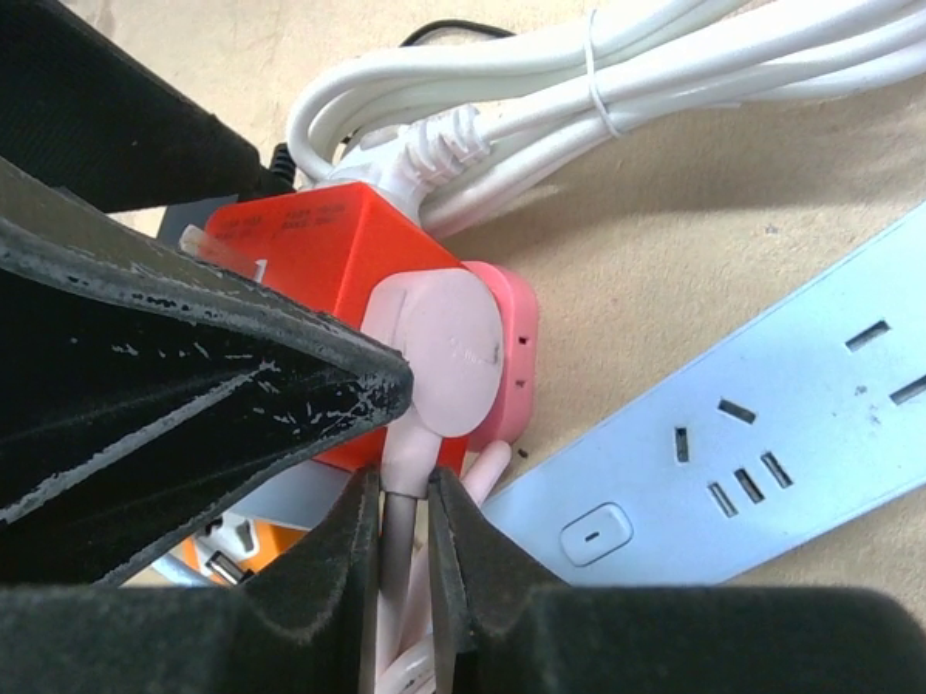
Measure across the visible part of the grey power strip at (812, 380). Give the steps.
Physical size ≈ 4.3 cm
Endpoints: (766, 312), (893, 498)
Size in the image = √((893 − 766)² + (498 − 312)²) = 225 px
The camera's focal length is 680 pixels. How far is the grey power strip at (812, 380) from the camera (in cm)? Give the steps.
Depth = focal length × physical size ÷ size in the image = 680 × 4.3 ÷ 225 = 13.0 cm
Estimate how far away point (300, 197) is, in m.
0.156
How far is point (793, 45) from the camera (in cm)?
13.2
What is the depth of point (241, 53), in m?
0.287
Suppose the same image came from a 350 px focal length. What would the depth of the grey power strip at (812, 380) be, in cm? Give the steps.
Depth = focal length × physical size ÷ size in the image = 350 × 4.3 ÷ 225 = 6.7 cm
